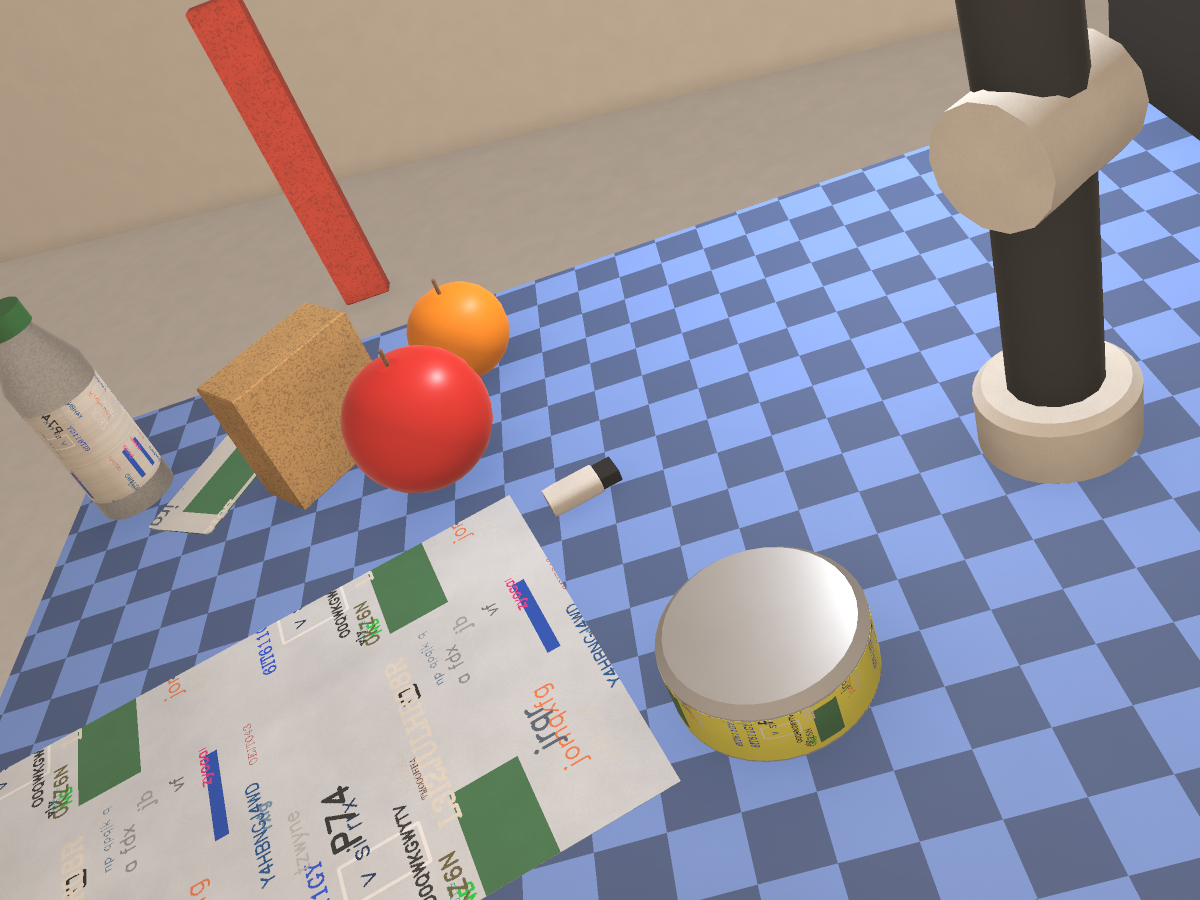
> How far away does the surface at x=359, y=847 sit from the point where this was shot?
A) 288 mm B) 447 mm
B) 447 mm
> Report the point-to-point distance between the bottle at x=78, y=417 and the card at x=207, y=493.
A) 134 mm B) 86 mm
B) 86 mm
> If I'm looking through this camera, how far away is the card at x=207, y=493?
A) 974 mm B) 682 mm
B) 682 mm
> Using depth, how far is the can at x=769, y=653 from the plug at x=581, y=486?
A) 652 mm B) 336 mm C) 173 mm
C) 173 mm
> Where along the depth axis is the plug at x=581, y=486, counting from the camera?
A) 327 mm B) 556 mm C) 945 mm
B) 556 mm
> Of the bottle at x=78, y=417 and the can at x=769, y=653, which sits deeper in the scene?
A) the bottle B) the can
A) the bottle
